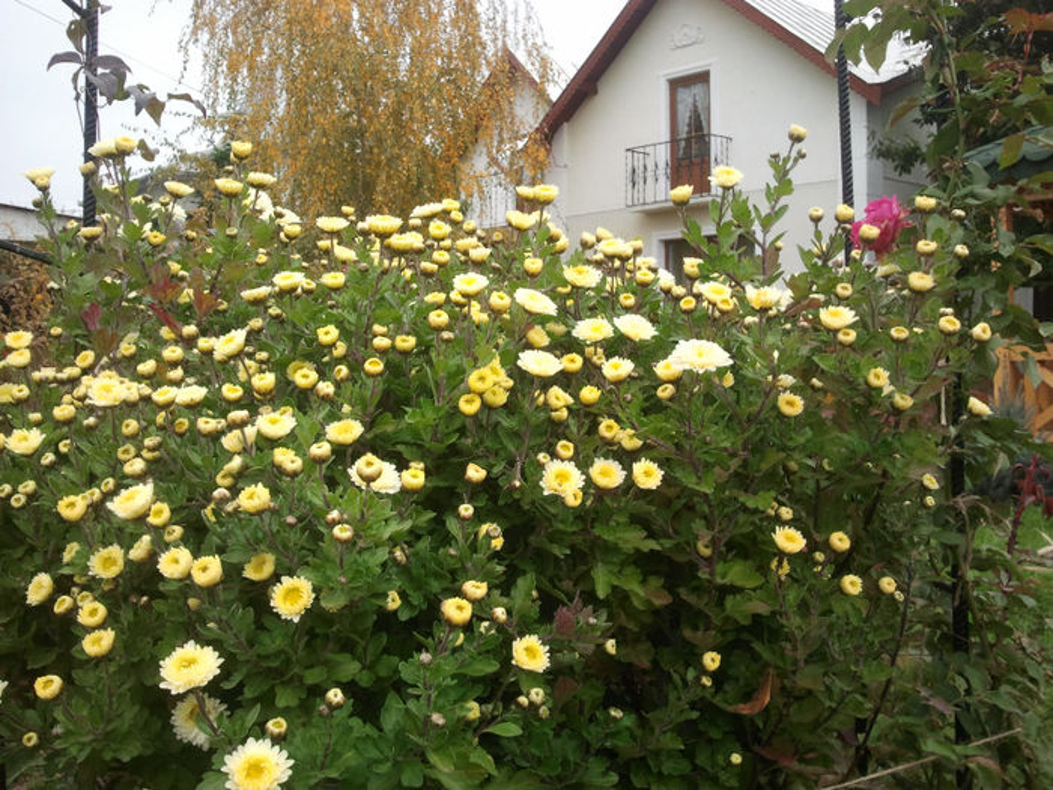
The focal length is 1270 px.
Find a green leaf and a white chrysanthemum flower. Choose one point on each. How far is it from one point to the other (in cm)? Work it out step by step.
Green leaf: at (626, 536), depth ≈ 118.8 cm
White chrysanthemum flower: at (698, 355), depth ≈ 119.1 cm
Difference across the image ≈ 18.2 cm
Depth difference = 119.1 − 118.8 = 0.3 cm
Total distance = √(difference across the image² + depth difference²) = √(18.2² + 0.3²) = 18.2 cm
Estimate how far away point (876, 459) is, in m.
1.207
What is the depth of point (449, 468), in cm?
120.4
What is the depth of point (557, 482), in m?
1.181
